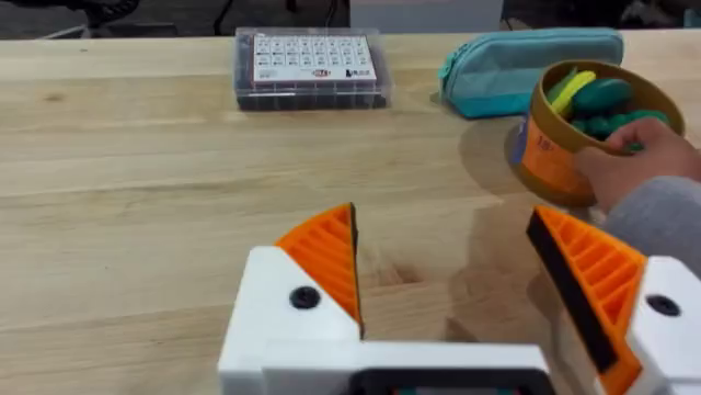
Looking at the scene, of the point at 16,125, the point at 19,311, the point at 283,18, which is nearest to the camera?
the point at 19,311

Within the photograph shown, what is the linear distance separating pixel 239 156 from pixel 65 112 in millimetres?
175

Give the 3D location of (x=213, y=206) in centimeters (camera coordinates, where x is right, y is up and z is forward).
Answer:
(-11.1, -0.4, 32.9)

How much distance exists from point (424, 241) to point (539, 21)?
2131 millimetres

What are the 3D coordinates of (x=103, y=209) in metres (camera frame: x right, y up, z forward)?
(-0.193, -0.006, 0.316)

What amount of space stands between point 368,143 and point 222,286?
18.7cm

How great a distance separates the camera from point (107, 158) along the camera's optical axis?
0.35 metres

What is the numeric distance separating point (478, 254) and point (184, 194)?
277 millimetres

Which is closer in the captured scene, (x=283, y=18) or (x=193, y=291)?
(x=193, y=291)

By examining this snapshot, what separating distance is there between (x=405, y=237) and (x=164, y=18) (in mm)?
1973

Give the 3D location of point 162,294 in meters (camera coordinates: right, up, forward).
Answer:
(-0.149, -0.075, 0.322)

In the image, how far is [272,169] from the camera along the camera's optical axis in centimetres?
36.3

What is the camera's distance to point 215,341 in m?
0.34

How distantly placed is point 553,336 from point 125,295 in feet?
1.27

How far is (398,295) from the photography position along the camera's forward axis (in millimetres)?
378

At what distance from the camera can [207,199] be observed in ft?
1.09

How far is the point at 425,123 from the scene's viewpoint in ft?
1.34

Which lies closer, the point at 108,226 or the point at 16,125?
the point at 108,226

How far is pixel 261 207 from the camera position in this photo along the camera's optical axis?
1.121 feet

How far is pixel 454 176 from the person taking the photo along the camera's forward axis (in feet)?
1.21

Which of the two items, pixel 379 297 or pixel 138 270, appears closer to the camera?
pixel 138 270

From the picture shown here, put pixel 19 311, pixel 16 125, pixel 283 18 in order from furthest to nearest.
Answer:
pixel 283 18 → pixel 16 125 → pixel 19 311

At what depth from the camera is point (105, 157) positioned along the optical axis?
1.139 ft
